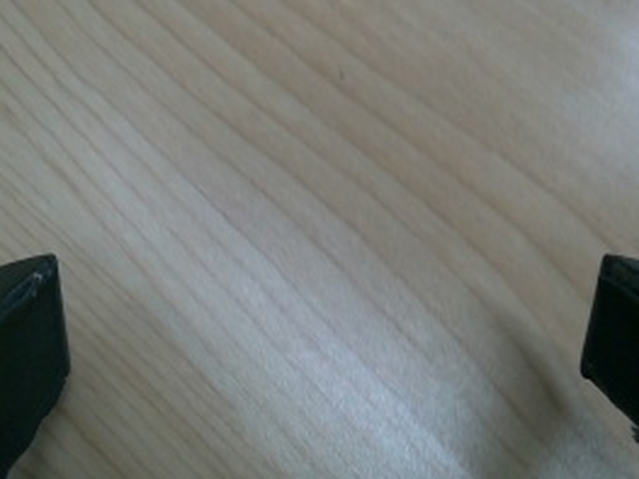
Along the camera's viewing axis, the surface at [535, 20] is 6.0 inches out.
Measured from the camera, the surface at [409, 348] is 4.2 inches away.
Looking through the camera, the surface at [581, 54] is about 5.9 inches away.
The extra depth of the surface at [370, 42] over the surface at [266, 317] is 1.4 inches.
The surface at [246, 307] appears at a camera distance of 4.2 inches.
